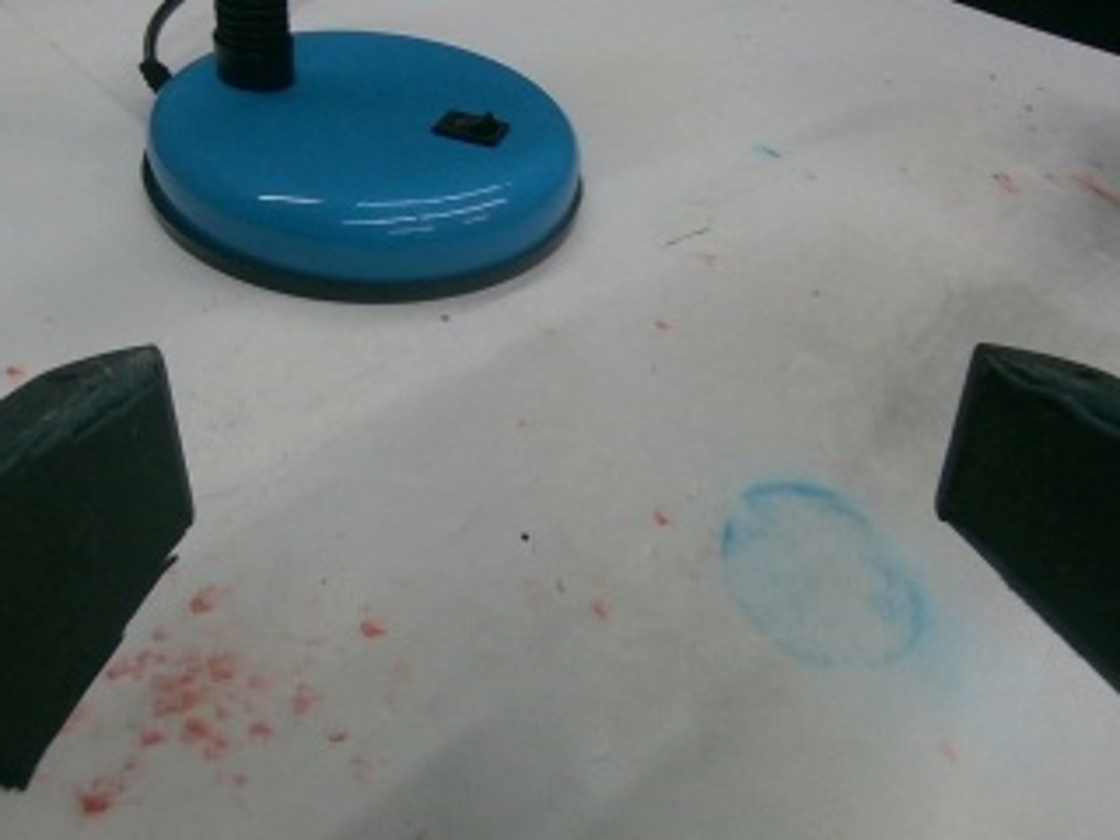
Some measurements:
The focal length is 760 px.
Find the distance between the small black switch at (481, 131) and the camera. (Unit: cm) 24.2 cm
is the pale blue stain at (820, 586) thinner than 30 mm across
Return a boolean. false
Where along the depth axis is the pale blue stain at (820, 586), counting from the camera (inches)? 6.6 in
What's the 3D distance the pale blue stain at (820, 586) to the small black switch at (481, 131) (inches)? 6.7 in
